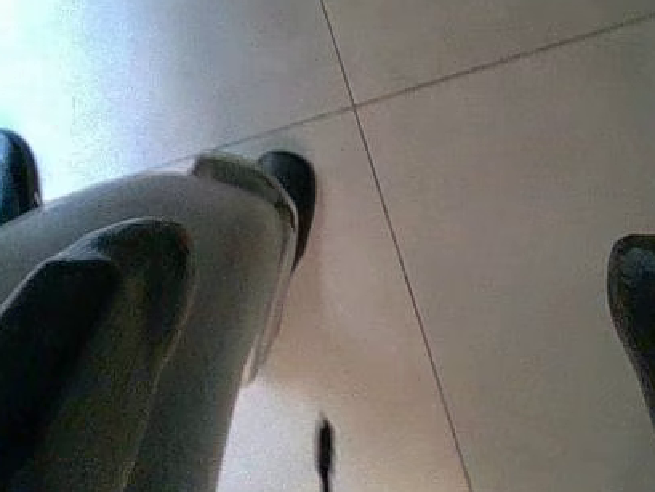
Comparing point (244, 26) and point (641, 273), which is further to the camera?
point (244, 26)

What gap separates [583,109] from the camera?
23.53 inches

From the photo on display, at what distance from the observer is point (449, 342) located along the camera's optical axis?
64.3 centimetres

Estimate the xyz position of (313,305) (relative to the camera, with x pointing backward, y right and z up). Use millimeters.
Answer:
(-634, -13, -56)

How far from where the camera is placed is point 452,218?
0.623 meters

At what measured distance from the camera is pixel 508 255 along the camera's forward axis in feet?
2.060

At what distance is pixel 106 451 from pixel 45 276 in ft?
0.071

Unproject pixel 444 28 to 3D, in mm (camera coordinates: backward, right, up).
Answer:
(-591, 110, 205)

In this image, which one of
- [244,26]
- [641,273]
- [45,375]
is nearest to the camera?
[45,375]

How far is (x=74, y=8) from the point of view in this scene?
0.610 meters

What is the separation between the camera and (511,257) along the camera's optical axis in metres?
0.628

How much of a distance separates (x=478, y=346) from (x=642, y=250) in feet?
1.886

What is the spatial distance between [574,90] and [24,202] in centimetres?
53.2

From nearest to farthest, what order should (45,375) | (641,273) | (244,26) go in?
(45,375) < (641,273) < (244,26)

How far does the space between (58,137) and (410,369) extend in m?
0.406

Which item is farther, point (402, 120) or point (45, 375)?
point (402, 120)

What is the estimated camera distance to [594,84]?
1.946 ft

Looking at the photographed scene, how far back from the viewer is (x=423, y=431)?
0.652m

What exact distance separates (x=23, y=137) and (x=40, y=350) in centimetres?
63.1

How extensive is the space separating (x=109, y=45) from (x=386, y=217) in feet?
1.012

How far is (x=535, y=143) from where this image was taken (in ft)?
1.987

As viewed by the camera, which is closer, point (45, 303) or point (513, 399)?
point (45, 303)

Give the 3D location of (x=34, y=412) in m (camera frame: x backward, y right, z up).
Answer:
(-0.064, -0.027, -0.015)
